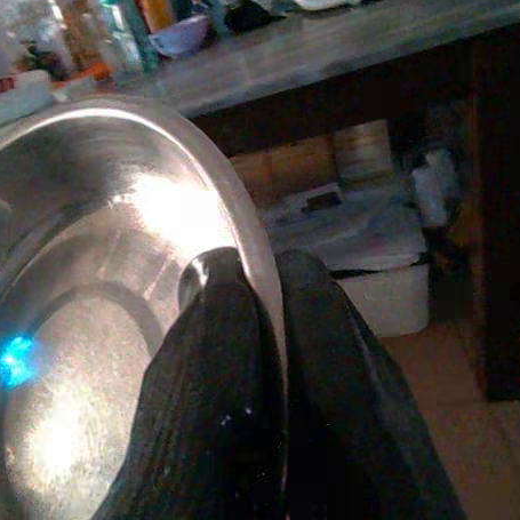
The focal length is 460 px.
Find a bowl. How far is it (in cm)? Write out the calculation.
Pixel: (177, 40)
Endpoints: (157, 48), (207, 28)
Size in the image = sqrt((207 - 157)^2 + (48 - 28)^2) = 54 px
Real size: about 11.8 cm
Distance = focal length * real size / size in the image = 460 * 11.8 / 54 = 100.5 cm
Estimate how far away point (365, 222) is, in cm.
100.1
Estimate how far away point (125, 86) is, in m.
0.903
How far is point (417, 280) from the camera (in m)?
0.936
